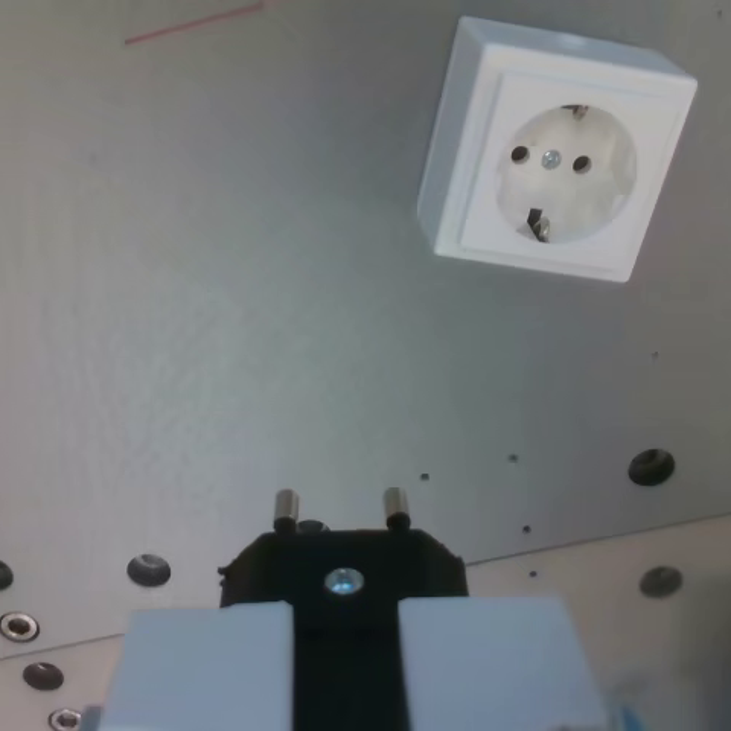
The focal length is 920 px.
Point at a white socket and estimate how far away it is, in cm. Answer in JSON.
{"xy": [558, 125], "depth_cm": 27.2}
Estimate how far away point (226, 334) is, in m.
0.343
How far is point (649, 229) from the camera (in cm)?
32.7
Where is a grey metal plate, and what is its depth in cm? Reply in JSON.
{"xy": [145, 297], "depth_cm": 33.6}
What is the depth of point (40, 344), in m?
0.345
